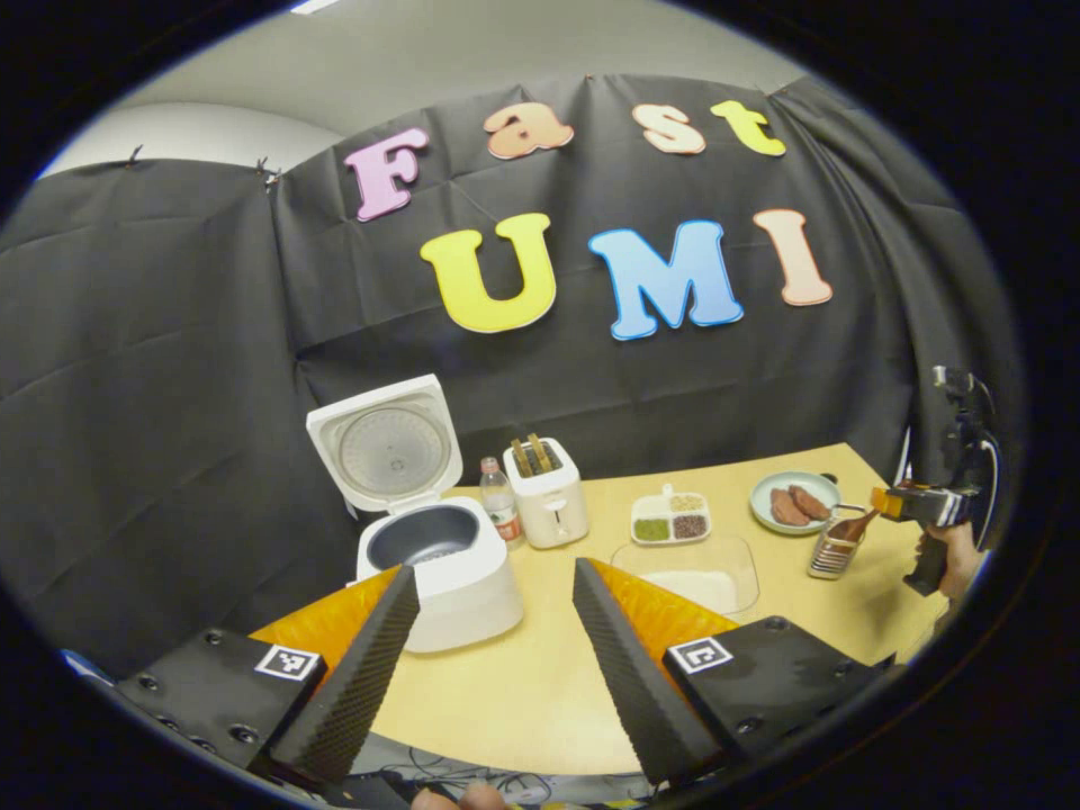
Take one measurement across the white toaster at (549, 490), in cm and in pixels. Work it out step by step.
Physical span ≈ 12.9 cm
Endpoints: (516, 502), (579, 481)
Span in pixels = √((579 - 516)² + (502 - 481)²) = 66 px
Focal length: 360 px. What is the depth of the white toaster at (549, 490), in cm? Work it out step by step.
Depth = focal length × physical span / span in pixels = 360 × 12.9 / 66 = 70.4 cm
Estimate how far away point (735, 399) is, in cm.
81.4
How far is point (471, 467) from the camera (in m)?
1.077
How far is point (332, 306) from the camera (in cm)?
103.3
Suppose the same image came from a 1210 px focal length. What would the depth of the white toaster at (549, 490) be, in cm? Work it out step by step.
Depth = focal length × physical span / span in pixels = 1210 × 12.9 / 66 = 236.5 cm
